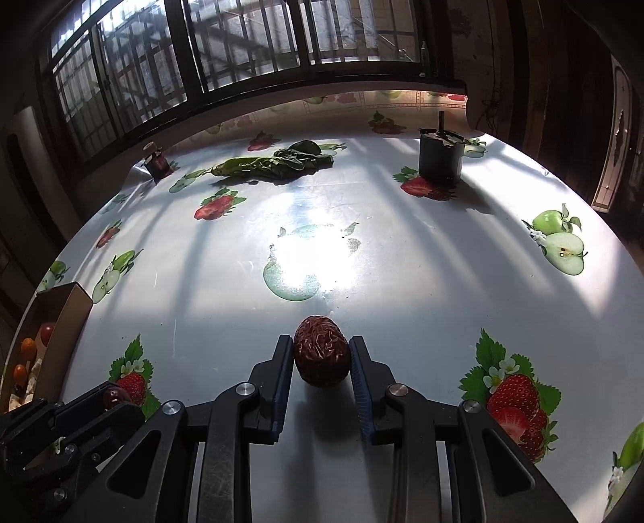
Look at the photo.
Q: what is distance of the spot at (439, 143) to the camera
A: 8.9 inches
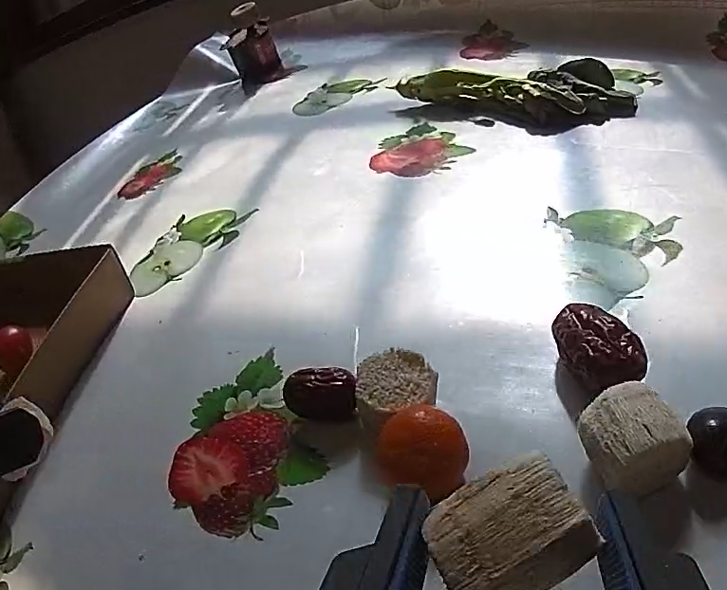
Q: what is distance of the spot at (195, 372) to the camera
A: 11.1 inches
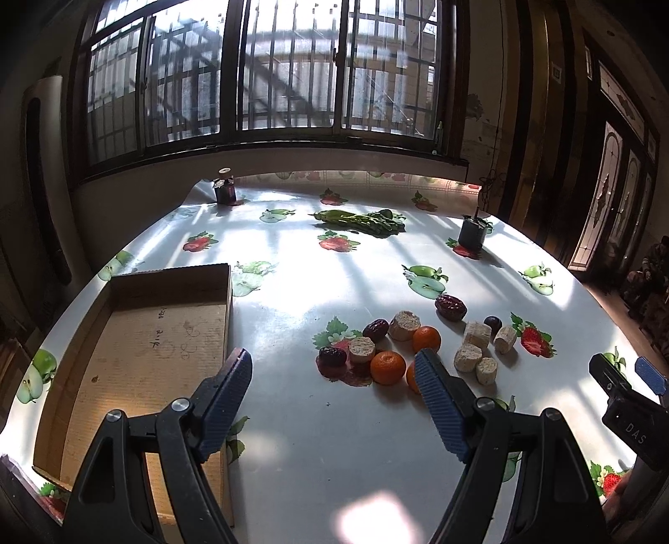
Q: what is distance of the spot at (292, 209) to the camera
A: 23.9 inches
